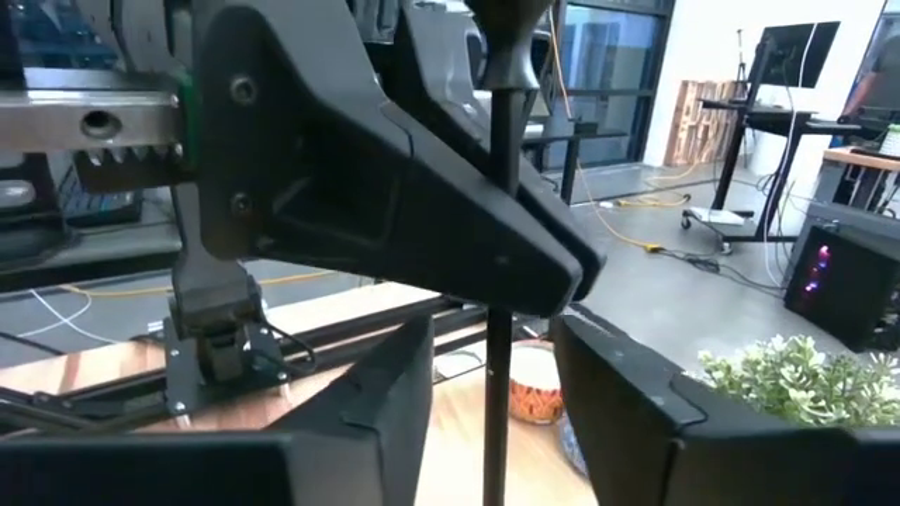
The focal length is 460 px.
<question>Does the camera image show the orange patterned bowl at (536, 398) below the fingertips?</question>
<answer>Yes</answer>
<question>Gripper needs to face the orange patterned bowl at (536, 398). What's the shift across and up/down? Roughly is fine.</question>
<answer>Right by 0.04 m, down by 0.14 m</answer>
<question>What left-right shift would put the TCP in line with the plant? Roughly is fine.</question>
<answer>Right by 0.20 m</answer>
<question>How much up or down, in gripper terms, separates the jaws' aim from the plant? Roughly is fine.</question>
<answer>Down by 0.11 m</answer>
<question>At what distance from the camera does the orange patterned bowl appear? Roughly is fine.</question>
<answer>0.31 m</answer>
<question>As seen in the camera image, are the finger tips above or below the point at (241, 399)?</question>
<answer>Above</answer>
